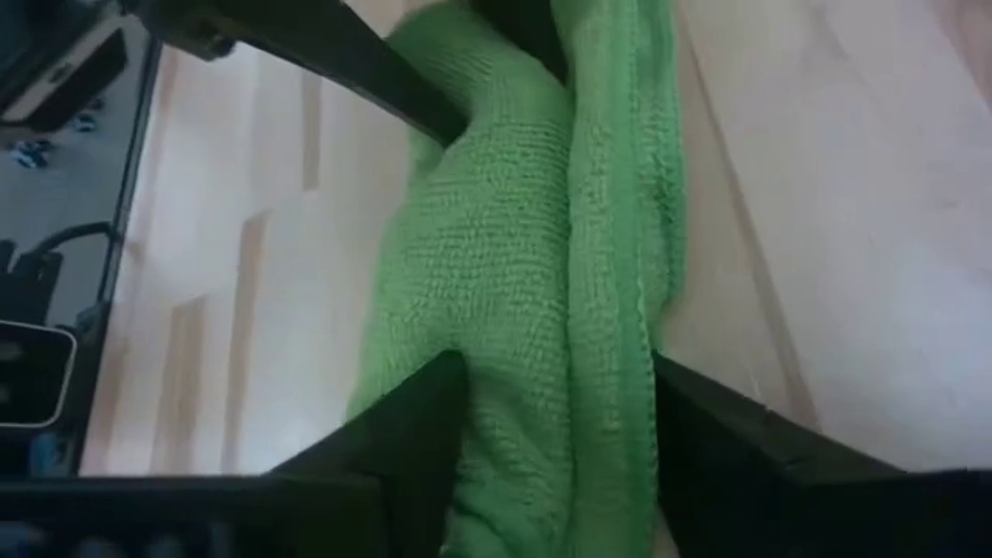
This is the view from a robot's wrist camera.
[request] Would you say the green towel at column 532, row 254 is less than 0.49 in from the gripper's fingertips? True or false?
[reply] False.
